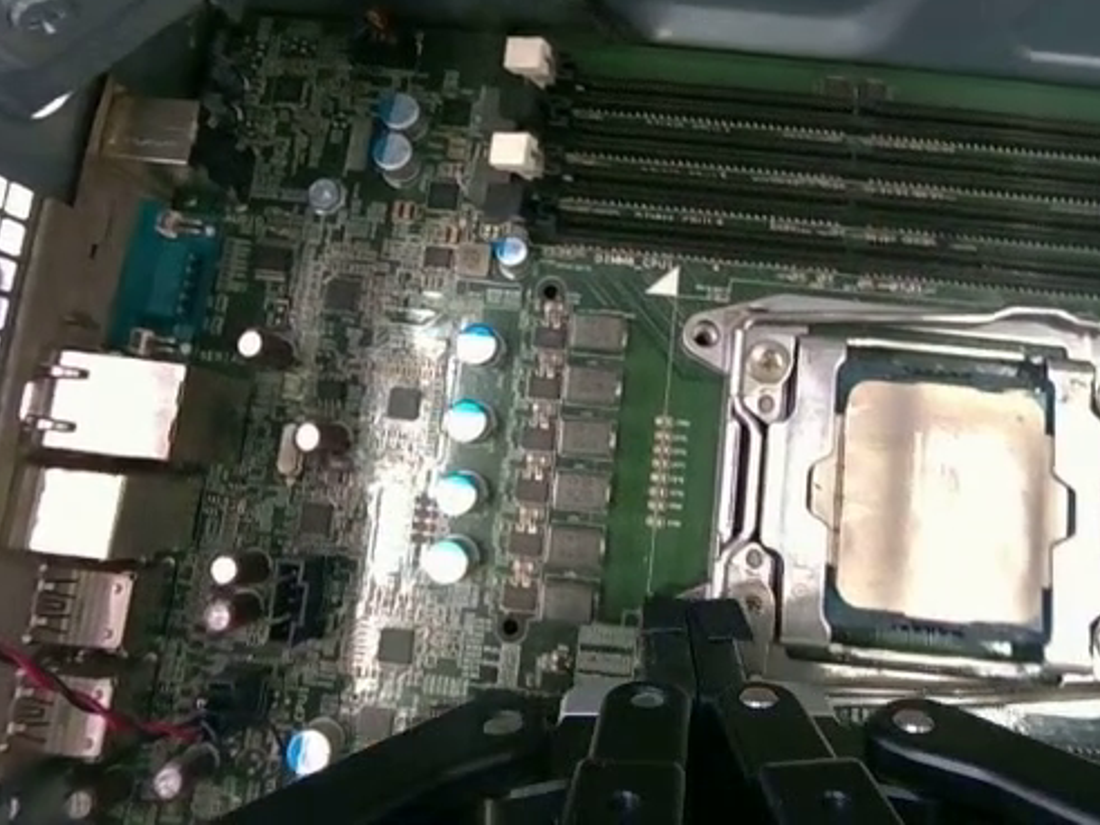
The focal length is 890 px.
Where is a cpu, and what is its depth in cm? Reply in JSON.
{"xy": [944, 518], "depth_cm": 16.8}
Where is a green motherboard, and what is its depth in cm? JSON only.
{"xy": [594, 400], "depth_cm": 17.4}
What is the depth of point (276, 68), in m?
0.20
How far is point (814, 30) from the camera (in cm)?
19.1
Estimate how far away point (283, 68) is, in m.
0.20
